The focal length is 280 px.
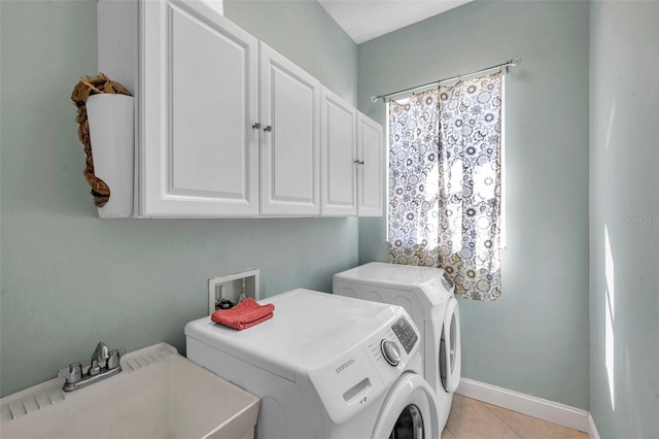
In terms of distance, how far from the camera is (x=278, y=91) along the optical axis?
1292 mm

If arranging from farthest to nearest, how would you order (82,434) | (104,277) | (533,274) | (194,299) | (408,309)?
(533,274)
(408,309)
(194,299)
(104,277)
(82,434)

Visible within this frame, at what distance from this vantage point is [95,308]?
101 cm

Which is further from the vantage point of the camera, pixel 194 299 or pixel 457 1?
pixel 457 1

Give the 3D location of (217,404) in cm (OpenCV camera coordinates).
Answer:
(-36, 60, 90)

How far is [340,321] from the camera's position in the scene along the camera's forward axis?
3.90ft

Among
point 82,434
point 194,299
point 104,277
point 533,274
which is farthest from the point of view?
point 533,274

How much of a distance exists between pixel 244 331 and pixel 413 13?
276cm

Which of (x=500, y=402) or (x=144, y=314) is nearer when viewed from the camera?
(x=144, y=314)

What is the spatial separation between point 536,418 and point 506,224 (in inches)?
55.5

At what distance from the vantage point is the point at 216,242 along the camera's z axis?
1.42 meters

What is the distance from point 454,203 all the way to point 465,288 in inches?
26.6

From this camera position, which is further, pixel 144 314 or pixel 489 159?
pixel 489 159

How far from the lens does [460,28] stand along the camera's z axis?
2.30 metres

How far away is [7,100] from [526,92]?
278 centimetres

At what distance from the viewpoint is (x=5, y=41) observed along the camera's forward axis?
2.75ft

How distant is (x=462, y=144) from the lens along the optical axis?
2229 mm

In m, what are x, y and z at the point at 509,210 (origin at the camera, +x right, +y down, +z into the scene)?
(1.37, -0.07, 2.12)

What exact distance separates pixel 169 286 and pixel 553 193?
246 cm

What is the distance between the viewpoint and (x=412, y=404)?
110cm

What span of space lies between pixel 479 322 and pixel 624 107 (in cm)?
164

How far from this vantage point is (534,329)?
203cm

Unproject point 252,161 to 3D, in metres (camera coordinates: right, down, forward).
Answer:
(-0.32, -0.24, 1.16)
